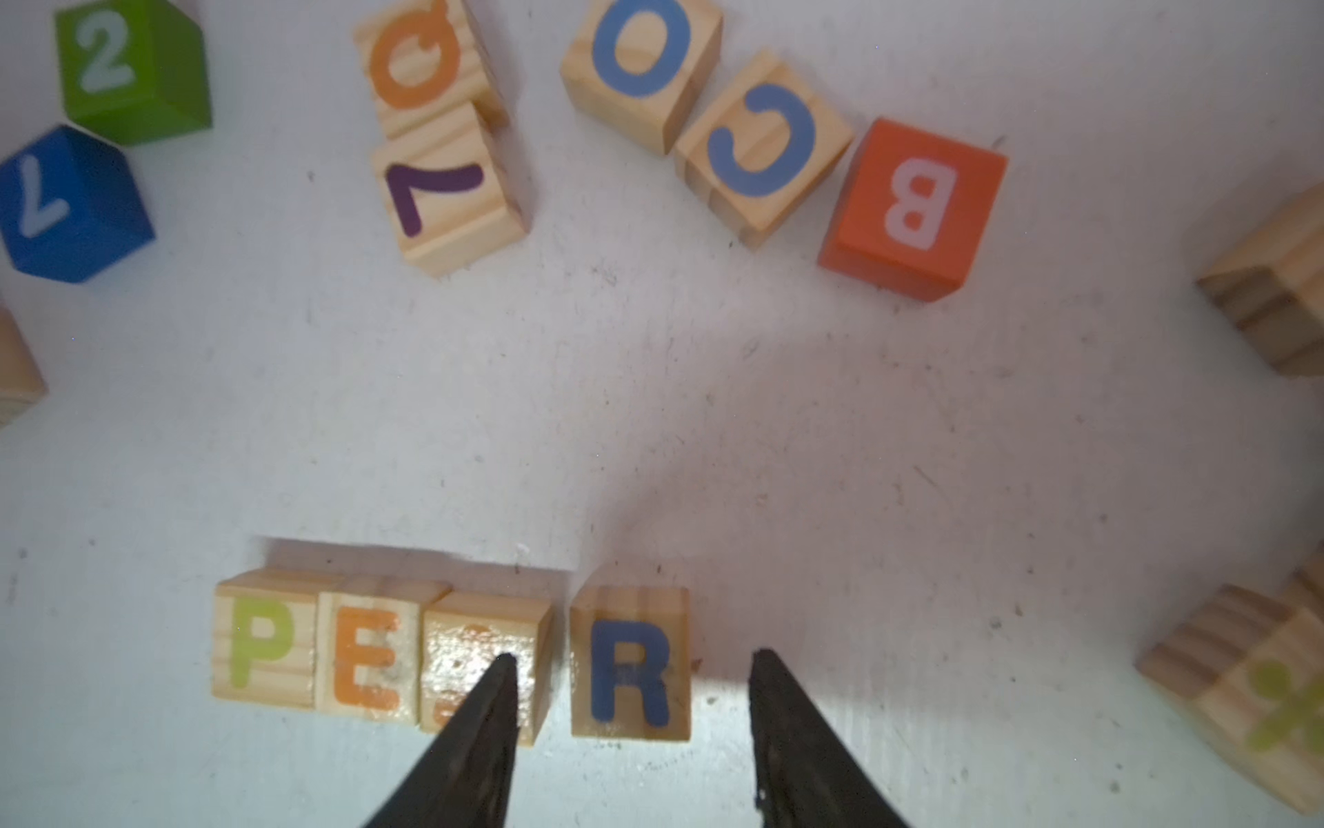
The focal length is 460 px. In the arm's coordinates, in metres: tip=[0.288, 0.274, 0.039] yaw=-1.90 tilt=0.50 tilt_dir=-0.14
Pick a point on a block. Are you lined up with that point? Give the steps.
Block: at (466, 639)
Going straight down, the gripper lands at: (653, 641)
Error right in the image ≈ -0.047 m
Error up in the image ≈ -0.001 m
Image right, in the arm's axes = (cos(yaw), sin(yaw)) = (cos(-1.90), sin(-1.90)) = (-0.323, -0.946)
Image up, in the arm's axes = (-sin(yaw), cos(yaw)) = (0.946, -0.323)
Move = error right · image right + error up · image up = -0.047 · (-0.323, -0.946) + (-0.001) · (0.946, -0.323) = (0.014, 0.045) m
Target = tip + move = (0.288, 0.274) + (0.014, 0.045) = (0.302, 0.319) m
Distance to move = √(0.014² + 0.045²) = 0.047 m
Lined up (within 0.02 m)? 0.047 ≥ 0.02, so no
